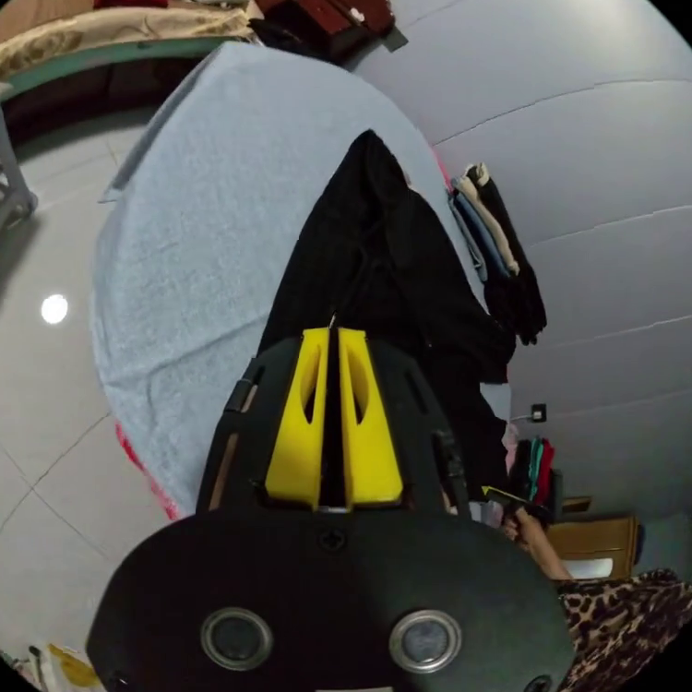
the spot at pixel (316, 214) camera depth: 9.6in
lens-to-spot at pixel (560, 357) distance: 50.0in
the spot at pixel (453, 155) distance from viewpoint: 37.3in
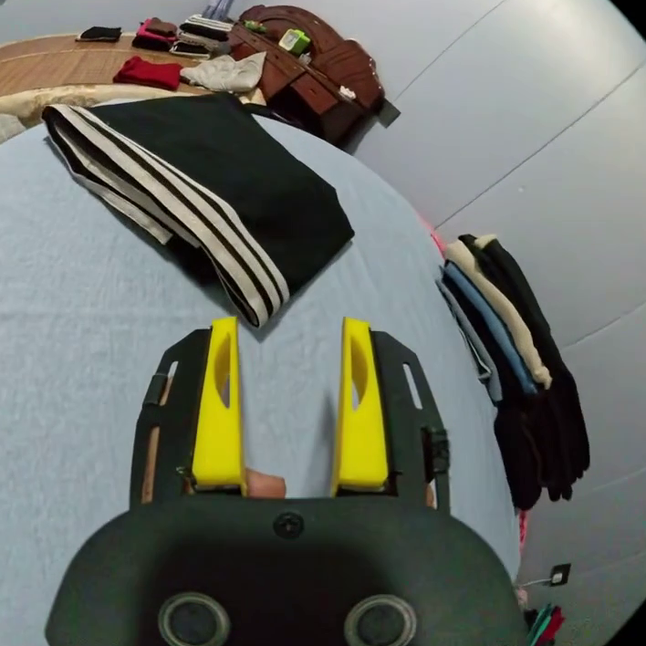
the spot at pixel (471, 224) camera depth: 32.9in
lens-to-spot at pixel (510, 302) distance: 17.7in
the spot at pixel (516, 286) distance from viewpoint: 17.8in
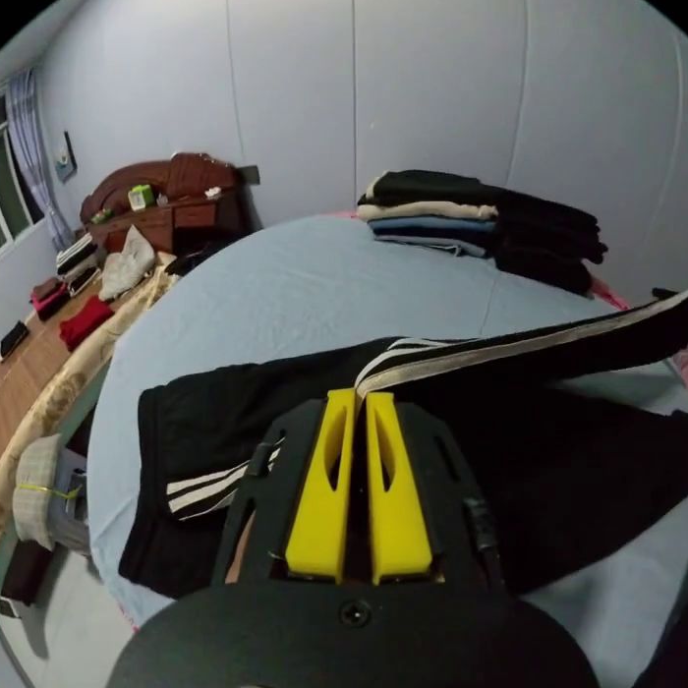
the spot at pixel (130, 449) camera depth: 13.3in
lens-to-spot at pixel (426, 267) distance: 26.7in
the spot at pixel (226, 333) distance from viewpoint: 20.4in
